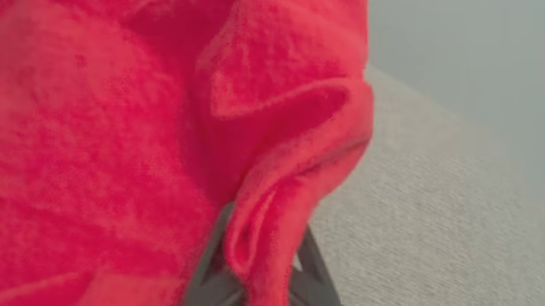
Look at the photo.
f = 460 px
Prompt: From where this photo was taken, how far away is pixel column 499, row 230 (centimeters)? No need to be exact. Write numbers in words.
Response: twenty-seven centimetres

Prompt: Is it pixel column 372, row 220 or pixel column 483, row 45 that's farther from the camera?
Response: pixel column 483, row 45

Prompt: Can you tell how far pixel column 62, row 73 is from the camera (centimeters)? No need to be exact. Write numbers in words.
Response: twelve centimetres

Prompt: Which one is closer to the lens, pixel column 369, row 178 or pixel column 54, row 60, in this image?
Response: pixel column 54, row 60

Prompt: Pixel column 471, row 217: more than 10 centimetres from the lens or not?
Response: yes

